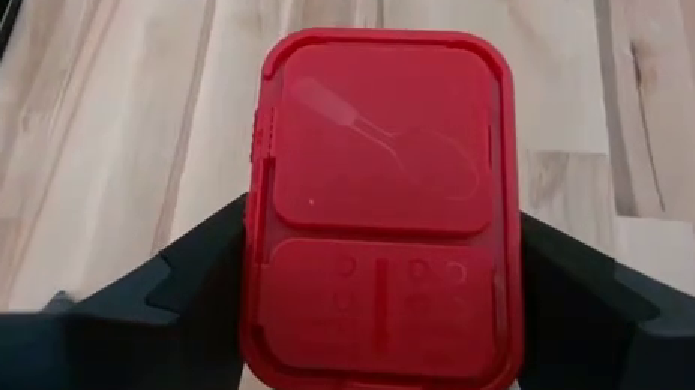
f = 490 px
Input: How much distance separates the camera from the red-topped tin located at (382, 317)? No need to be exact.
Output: 8 cm.
